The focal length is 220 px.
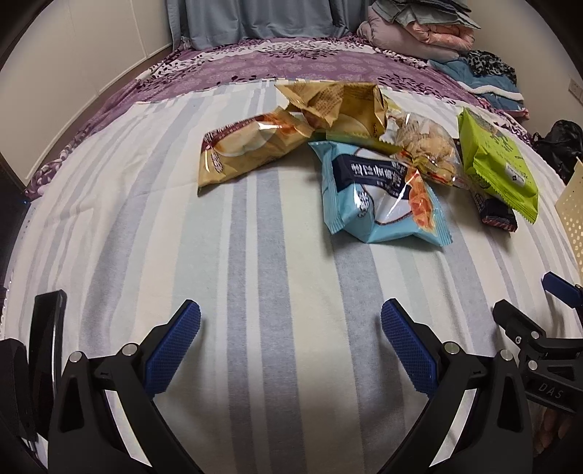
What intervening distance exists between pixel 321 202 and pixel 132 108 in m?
0.68

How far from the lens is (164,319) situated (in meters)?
0.12

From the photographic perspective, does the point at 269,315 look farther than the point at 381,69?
No

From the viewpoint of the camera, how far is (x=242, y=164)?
0.576 ft

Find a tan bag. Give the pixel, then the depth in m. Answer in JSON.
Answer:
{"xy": [247, 150], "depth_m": 0.168}

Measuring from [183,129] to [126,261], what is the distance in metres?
0.20

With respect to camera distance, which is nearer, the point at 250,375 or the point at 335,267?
the point at 250,375

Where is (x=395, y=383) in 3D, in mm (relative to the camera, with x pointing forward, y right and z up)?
(97, 60, -82)

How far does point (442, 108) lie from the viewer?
1.028ft

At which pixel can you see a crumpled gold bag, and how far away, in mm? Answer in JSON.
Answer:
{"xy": [339, 106], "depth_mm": 144}

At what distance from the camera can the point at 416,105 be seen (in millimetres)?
295

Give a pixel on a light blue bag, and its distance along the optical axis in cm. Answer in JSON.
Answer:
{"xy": [378, 193], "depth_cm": 13.0}

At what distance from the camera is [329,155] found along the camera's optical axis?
0.15m

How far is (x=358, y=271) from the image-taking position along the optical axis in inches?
5.36

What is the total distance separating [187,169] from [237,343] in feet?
0.55

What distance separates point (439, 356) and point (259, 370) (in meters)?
0.09

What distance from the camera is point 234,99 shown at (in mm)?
309

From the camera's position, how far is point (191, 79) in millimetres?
570

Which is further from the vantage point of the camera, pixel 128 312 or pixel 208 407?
pixel 128 312

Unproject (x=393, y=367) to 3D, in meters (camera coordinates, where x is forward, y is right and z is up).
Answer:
(0.103, 0.060, -0.073)

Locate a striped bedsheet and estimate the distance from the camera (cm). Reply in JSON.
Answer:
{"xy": [255, 255], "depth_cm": 14.6}
